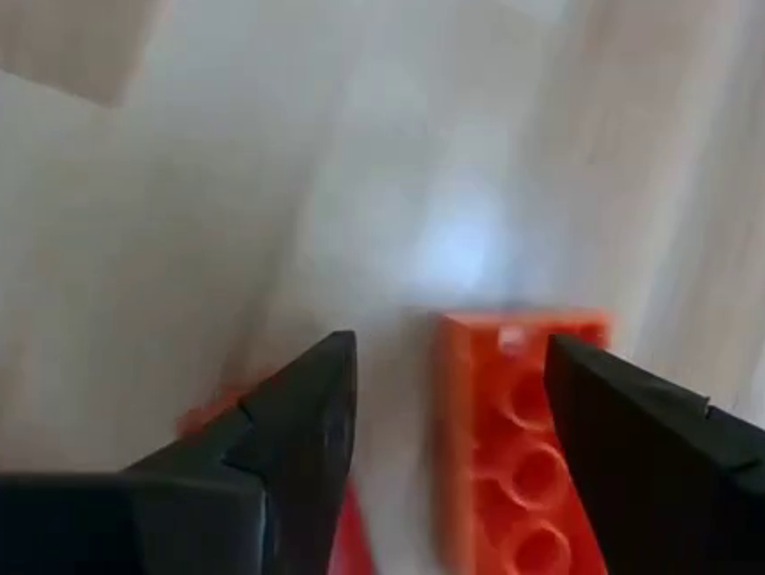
Q: How far must the fingertips go to be at the orange brick near 515,452, in cm? Answer in JSON.
A: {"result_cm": 2.6}
